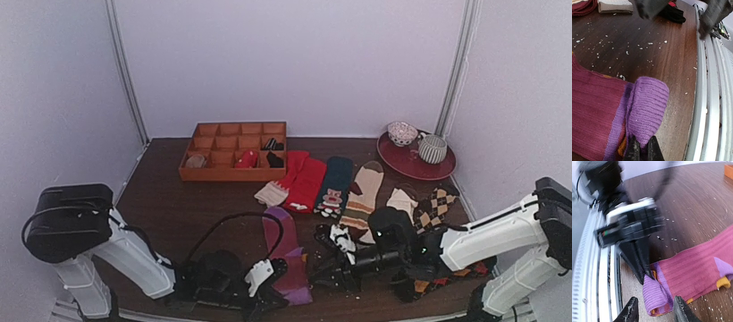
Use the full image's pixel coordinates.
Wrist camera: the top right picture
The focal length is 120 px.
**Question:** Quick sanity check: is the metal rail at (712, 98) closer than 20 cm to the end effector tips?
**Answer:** yes

